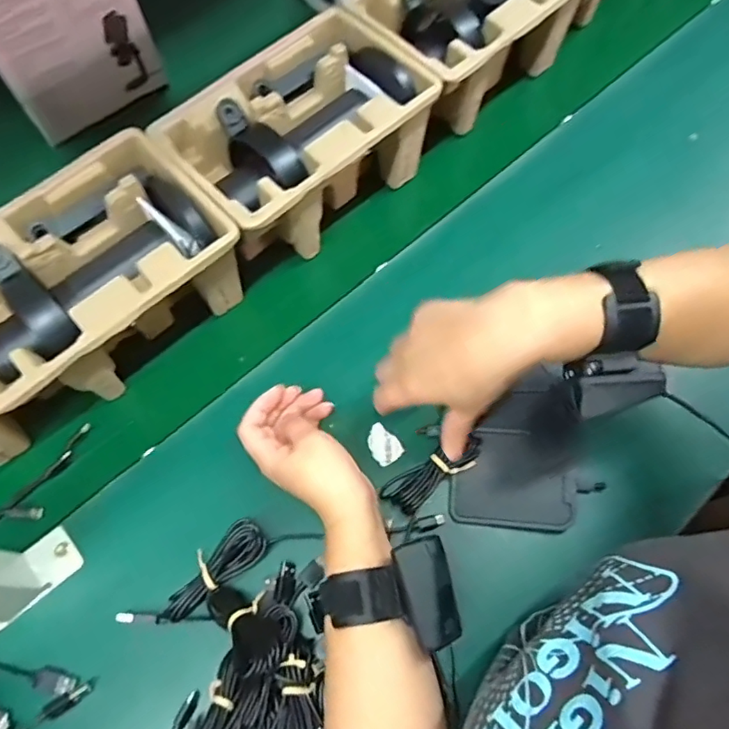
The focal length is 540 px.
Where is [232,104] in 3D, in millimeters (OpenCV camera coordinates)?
(-116, -227, 498)

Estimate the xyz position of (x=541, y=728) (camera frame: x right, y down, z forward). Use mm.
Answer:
(88, 182, 258)

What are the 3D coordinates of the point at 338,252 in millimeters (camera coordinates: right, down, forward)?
(-29, -123, 619)

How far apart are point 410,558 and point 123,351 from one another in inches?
13.07

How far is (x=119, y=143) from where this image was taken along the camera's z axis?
472 mm

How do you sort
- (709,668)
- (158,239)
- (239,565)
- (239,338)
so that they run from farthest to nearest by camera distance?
(239,338)
(158,239)
(239,565)
(709,668)

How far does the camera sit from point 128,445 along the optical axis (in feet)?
1.739

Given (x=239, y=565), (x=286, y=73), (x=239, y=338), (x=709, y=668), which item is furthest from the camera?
(x=239, y=338)

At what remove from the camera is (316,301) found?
24.57 inches

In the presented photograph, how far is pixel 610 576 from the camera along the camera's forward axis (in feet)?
0.984

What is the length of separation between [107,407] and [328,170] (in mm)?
303

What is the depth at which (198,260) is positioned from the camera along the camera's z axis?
17.49 inches

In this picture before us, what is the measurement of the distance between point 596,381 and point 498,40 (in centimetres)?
36.0

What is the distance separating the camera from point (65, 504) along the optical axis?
0.469 metres

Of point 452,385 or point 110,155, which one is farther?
point 110,155

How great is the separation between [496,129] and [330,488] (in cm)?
48.5

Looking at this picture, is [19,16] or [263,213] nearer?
[263,213]

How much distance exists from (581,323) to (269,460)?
23.3 centimetres

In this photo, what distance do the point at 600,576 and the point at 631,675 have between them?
6.7cm

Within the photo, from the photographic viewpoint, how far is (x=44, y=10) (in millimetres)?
523

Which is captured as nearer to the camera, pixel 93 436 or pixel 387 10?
pixel 93 436

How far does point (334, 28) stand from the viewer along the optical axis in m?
0.541

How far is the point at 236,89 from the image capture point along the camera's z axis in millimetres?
510
